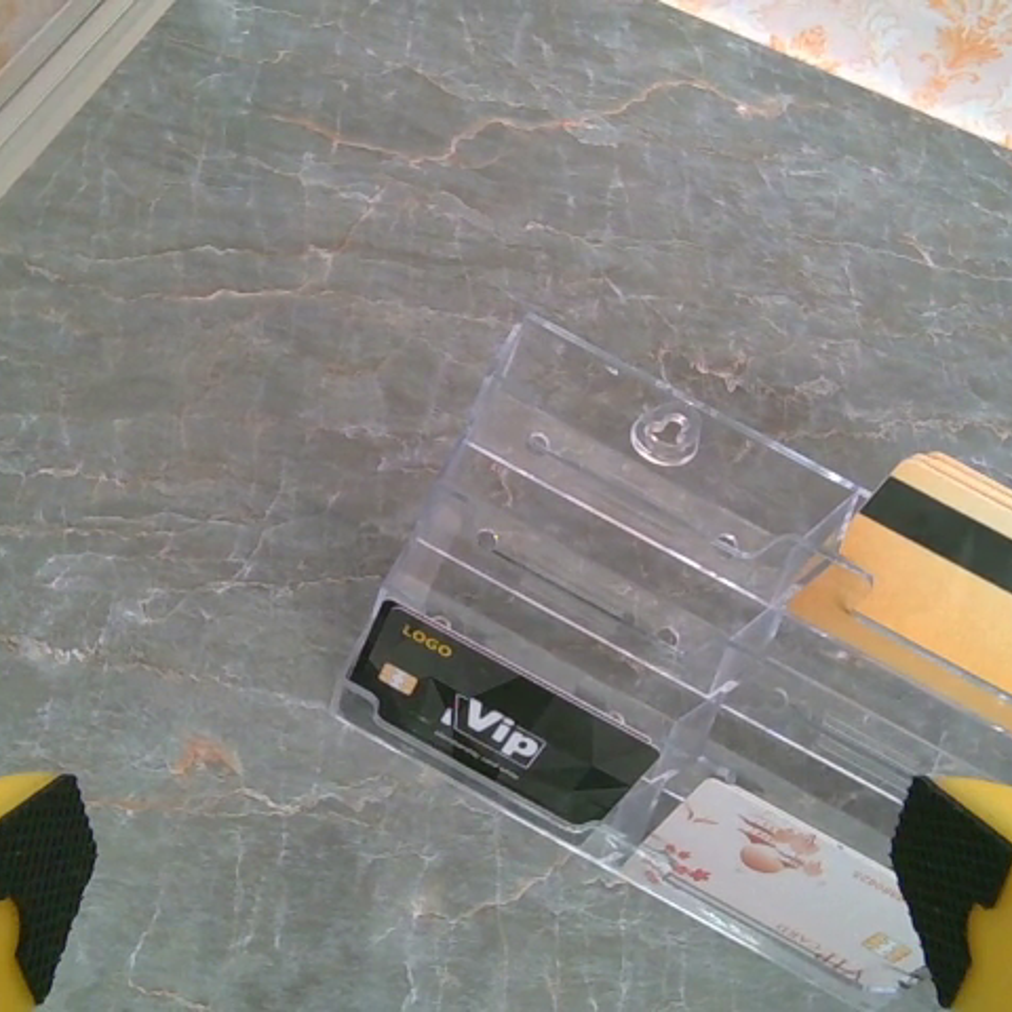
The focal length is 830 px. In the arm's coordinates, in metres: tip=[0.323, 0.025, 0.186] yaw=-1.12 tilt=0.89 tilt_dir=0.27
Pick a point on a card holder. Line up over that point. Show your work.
Card holder: pixel (591, 574)
Where the gripper would land: (376, 857)
Error right in the picture ≈ 0.065 m
Error up in the picture ≈ 0.085 m
Picture right, in the arm's axes = (cos(yaw), sin(yaw)) = (cos(-1.12), sin(-1.12)) = (0.436, -0.900)
Picture up, in the arm's axes = (-sin(yaw), cos(yaw)) = (0.900, 0.436)
Move = error right × picture right + error up × picture up = 0.065 × (0.436, -0.900) + 0.085 × (0.900, 0.436) = (0.105, -0.021) m
Target = tip + move = (0.323, 0.025) + (0.105, -0.021) = (0.428, 0.004) m
Length of the move = √(0.105² + (-0.021)²) = 0.107 m
Lined up before moving (within 0.02 m)? 0.107 ≥ 0.02, so no
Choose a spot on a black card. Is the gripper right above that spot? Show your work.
Black card: pixel (445, 694)
Where the gripper would land: (376, 857)
Error right in the picture ≈ 0.017 m
Error up in the picture ≈ 0.044 m
Picture right, in the arm's axes = (cos(yaw), sin(yaw)) = (cos(-1.12), sin(-1.12)) = (0.436, -0.900)
Picture up, in the arm's axes = (-sin(yaw), cos(yaw)) = (0.900, 0.436)
Move = error right × picture right + error up × picture up = 0.017 × (0.436, -0.900) + 0.044 × (0.900, 0.436) = (0.047, 0.004) m
Target = tip + move = (0.323, 0.025) + (0.047, 0.004) = (0.370, 0.029) m
Length of the move = √(0.047² + 0.004²) = 0.047 m
Lined up (within 0.02 m)? 0.047 ≥ 0.02, so no
